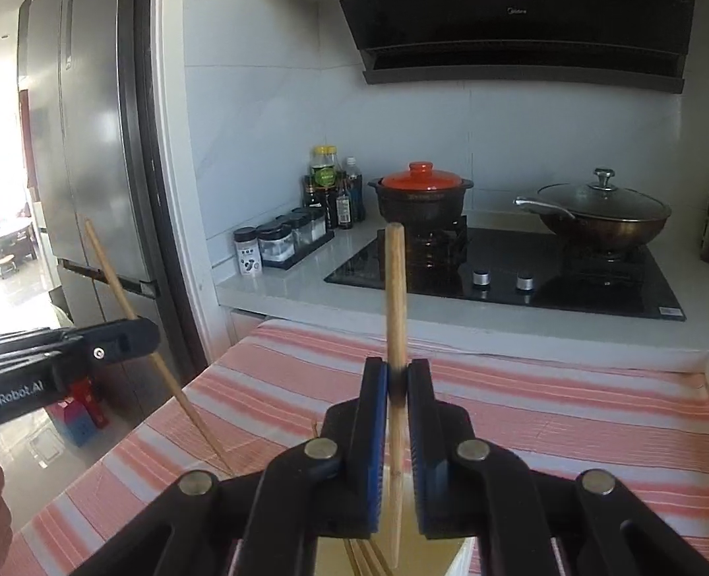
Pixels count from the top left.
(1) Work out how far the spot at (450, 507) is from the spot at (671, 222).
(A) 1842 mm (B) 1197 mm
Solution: (B) 1197 mm
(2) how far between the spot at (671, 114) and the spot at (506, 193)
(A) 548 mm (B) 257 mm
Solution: (A) 548 mm
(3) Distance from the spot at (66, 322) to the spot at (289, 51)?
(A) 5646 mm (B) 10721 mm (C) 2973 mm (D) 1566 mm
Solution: (D) 1566 mm
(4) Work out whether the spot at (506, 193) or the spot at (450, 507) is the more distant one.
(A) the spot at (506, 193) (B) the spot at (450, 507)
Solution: (A) the spot at (506, 193)
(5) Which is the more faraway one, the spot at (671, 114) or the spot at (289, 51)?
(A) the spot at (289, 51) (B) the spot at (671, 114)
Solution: (A) the spot at (289, 51)
